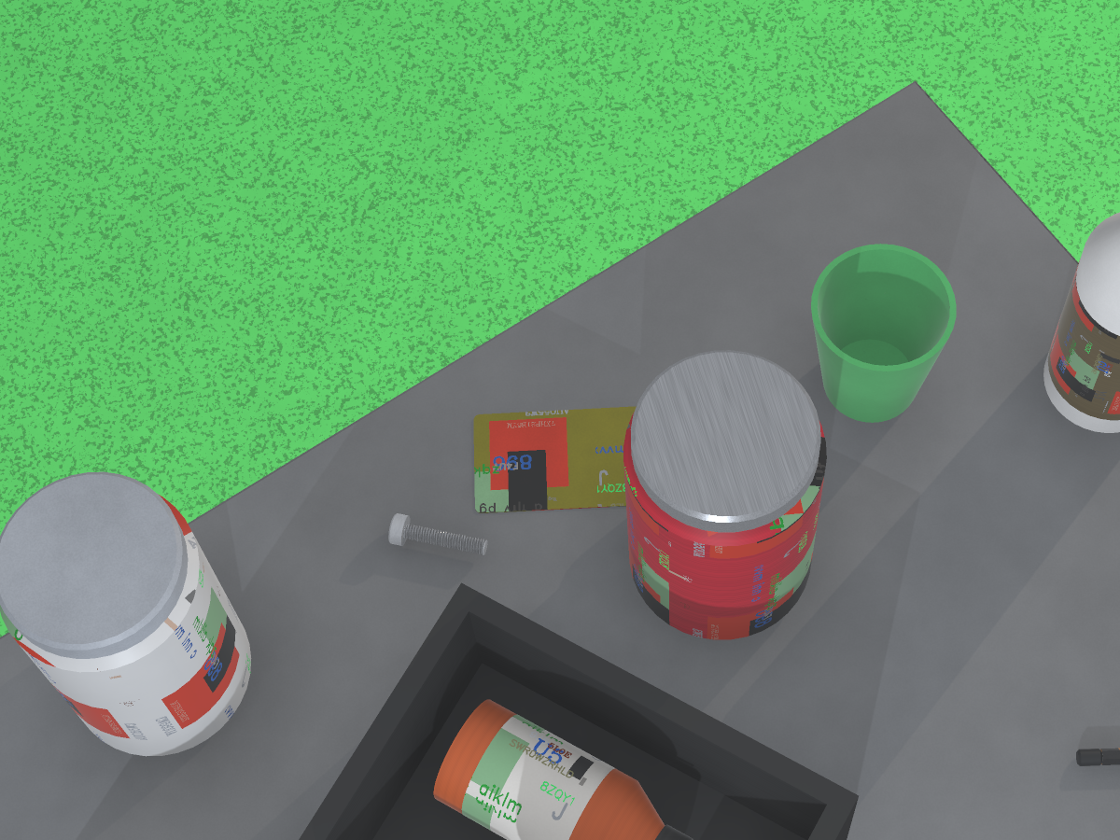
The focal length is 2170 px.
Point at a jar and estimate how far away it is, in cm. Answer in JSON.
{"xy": [722, 493], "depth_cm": 91.6}
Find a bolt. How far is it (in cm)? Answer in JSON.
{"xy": [431, 536], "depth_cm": 106.2}
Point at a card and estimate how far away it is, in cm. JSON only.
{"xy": [550, 459], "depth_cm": 108.6}
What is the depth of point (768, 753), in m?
0.940
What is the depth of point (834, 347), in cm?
101.8
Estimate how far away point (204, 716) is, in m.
1.005
